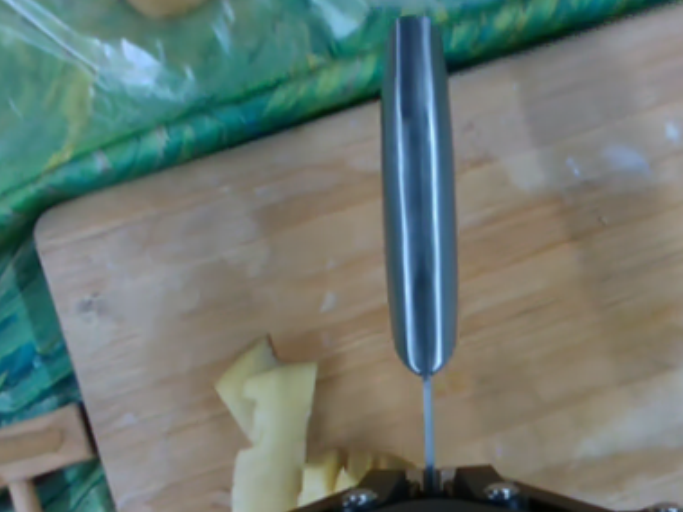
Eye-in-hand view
(1) Camera distance of the knife at pixel <418, 201>?
a) 27.7 centimetres
b) 10.2 centimetres
c) 16.8 centimetres
Solution: c
(2) Please report the distance between the lens and the spot at pixel <611, 462>.
a) 29.5 centimetres
b) 96.2 centimetres
c) 53.3 centimetres
Solution: a
(3) From where this photo was taken, how far away is the spot at pixel <271, 105>?
a) 45.1 centimetres
b) 30.6 centimetres
Solution: b
(4) Find the distance between the spot at pixel <352, 179> and the camera.
a) 9.8 centimetres
b) 17.5 centimetres
c) 31.2 centimetres
Solution: c
